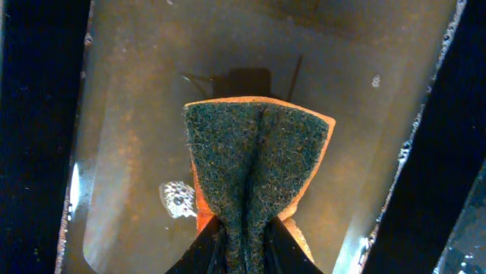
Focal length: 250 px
(1) Current distance from fingertips to the sponge? [millimeters] Say it as you would aloud.
Solution: thirty-four millimetres
